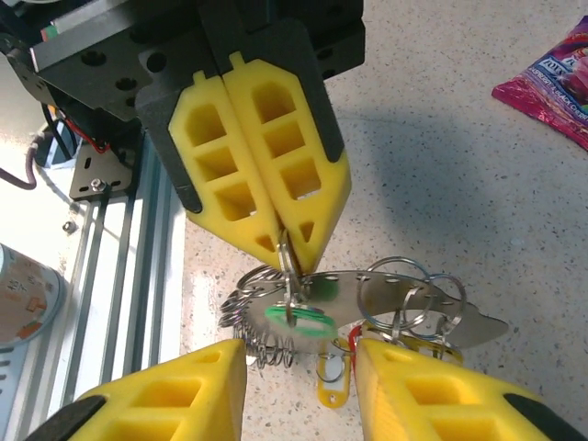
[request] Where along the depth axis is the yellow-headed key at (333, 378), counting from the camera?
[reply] The yellow-headed key at (333, 378) sits about 10.1 inches away.
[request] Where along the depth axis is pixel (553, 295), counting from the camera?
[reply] Pixel (553, 295) sits about 10.4 inches away.
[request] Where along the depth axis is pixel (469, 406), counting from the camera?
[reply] Pixel (469, 406) sits about 2.4 inches away.
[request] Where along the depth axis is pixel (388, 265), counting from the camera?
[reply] Pixel (388, 265) sits about 11.6 inches away.
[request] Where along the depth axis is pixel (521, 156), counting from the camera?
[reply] Pixel (521, 156) sits about 12.9 inches away.
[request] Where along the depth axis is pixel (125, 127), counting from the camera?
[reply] Pixel (125, 127) sits about 15.3 inches away.
